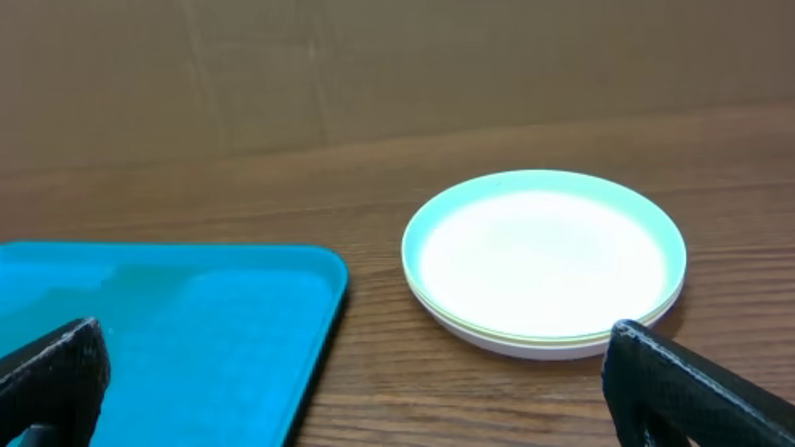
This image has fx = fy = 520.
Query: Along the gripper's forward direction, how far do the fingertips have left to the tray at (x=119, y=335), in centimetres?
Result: 22.6 cm
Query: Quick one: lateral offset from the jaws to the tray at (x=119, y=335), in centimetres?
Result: 17.8 cm left
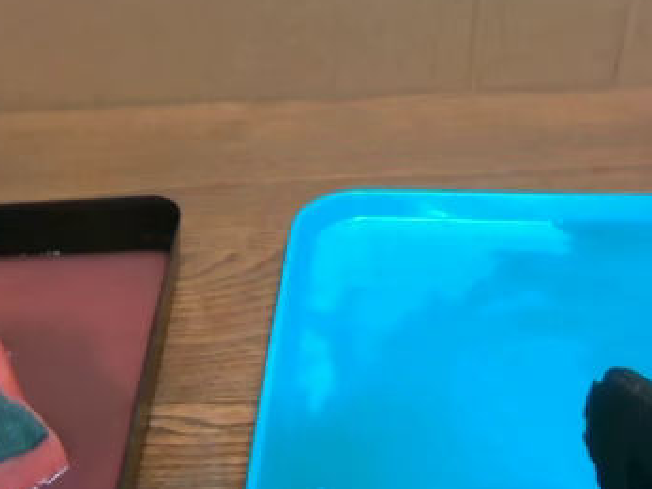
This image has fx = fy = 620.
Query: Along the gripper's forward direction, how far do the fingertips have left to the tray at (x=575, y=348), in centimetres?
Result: 17.3 cm
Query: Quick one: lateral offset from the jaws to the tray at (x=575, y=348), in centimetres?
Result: 14.4 cm right
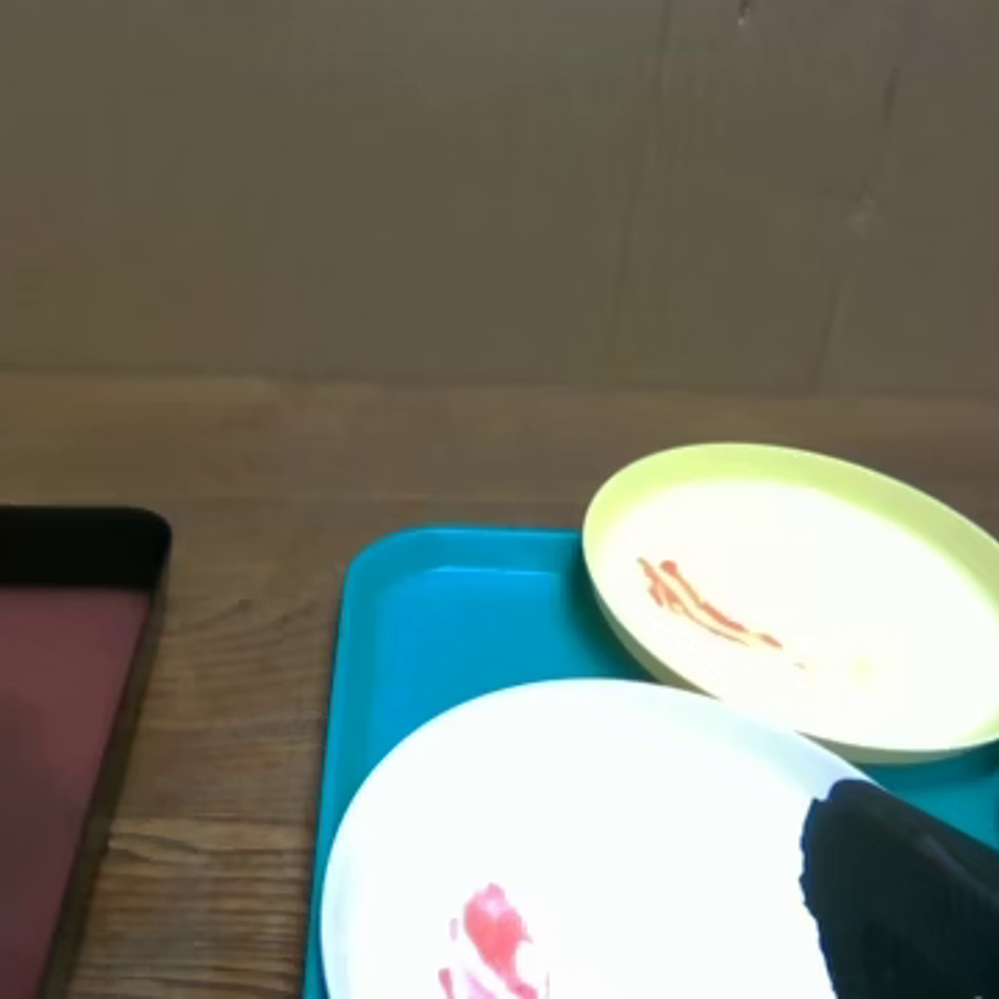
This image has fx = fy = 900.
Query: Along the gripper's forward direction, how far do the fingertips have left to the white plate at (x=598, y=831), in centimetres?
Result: 14.3 cm
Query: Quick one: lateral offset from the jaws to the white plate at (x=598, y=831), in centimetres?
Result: 7.1 cm right
